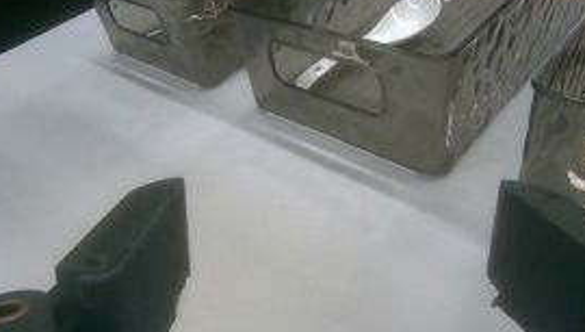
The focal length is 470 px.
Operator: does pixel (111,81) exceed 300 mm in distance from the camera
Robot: Yes.
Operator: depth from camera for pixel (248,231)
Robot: Roughly 256 mm.
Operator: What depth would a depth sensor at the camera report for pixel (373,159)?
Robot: Roughly 280 mm.
